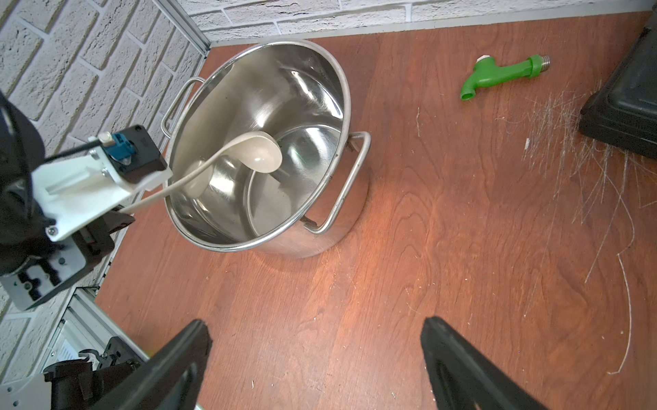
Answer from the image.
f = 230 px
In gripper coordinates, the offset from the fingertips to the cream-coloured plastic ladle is 0.092 meters left, 0.006 meters up and 0.260 meters forward.
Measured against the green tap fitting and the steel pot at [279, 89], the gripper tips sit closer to the steel pot.
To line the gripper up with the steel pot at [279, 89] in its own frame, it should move 0.066 meters left and 0.073 meters up.
